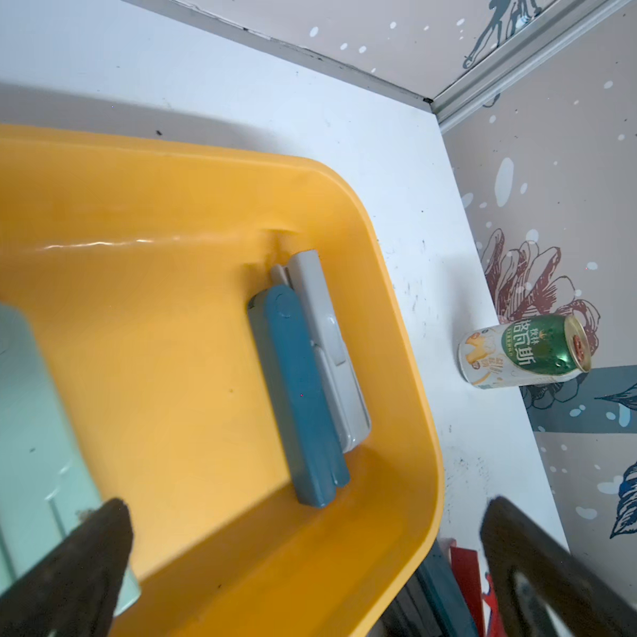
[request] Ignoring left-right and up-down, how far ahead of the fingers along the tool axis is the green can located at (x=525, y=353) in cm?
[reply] Roughly 24.1 cm
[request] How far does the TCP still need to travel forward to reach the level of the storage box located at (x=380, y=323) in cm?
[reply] Roughly 17.0 cm
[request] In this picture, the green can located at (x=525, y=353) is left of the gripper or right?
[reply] Right
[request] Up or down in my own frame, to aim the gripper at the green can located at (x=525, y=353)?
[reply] Down
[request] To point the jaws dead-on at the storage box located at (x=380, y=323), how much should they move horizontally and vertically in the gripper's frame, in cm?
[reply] 5.5 cm to the right and 3.9 cm down
